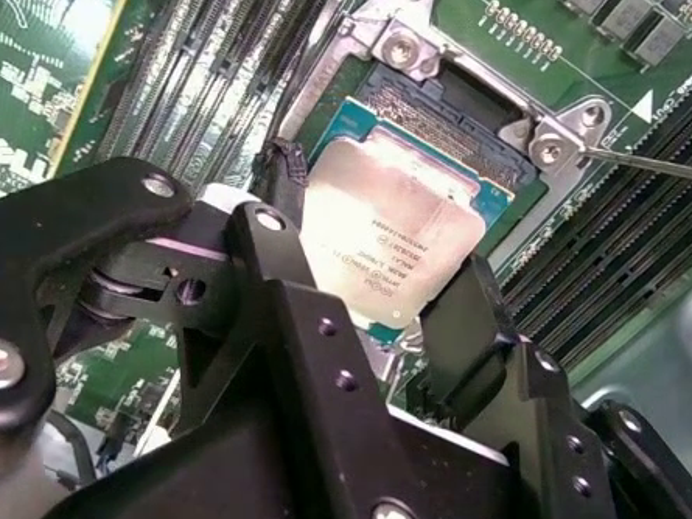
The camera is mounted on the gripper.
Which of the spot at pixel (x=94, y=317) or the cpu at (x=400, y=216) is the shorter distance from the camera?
The spot at pixel (x=94, y=317).

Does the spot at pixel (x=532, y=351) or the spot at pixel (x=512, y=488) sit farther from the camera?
The spot at pixel (x=532, y=351).

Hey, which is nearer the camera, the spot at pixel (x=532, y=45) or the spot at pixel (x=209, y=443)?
The spot at pixel (x=209, y=443).

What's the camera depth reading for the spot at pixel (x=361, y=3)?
14.8 cm.

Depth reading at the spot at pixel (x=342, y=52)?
15.3 cm.

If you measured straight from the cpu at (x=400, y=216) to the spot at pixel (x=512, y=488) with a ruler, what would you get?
7.2 cm.

